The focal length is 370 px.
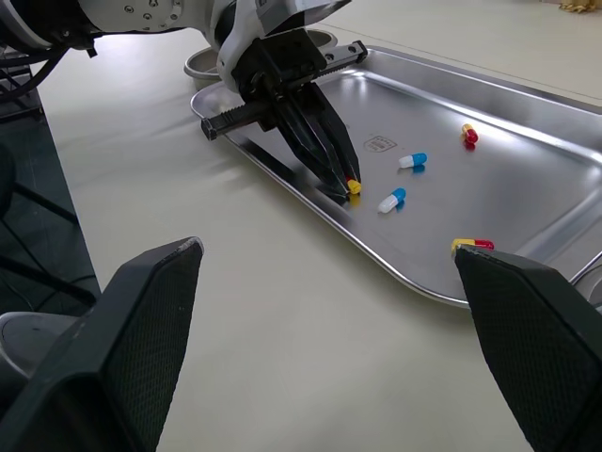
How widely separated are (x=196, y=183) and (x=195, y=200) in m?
0.02

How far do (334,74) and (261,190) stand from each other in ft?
0.65

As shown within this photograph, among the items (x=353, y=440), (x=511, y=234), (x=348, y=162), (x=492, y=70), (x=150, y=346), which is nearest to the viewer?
(x=150, y=346)

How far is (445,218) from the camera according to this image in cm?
21.4

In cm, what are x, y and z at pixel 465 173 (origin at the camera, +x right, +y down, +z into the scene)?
(11.2, -3.7, 24.6)

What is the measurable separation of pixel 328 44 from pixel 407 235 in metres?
0.29

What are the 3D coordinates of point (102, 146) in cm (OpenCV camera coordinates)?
(-17.5, -7.3, 32.5)

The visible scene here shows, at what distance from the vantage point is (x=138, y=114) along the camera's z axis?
1.206 ft

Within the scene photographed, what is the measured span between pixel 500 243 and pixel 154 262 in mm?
184

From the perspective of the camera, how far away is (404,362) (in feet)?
0.50

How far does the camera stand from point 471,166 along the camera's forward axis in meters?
0.25

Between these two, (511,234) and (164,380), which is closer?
(164,380)

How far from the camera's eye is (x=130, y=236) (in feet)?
0.76

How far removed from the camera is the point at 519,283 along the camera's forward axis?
0.242ft

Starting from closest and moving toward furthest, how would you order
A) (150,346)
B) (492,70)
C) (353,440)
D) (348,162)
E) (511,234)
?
(150,346), (353,440), (511,234), (348,162), (492,70)

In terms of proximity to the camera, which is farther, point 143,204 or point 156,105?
point 156,105

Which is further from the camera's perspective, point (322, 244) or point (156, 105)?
point (156, 105)

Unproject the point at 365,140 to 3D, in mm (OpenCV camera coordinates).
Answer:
(52, -69, 289)

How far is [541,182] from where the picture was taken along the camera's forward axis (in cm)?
23.1

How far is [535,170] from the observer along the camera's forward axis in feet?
0.79

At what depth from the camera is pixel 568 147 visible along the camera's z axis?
0.26 meters

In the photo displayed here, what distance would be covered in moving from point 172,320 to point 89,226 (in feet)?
0.65

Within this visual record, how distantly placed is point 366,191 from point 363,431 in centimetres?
14.6
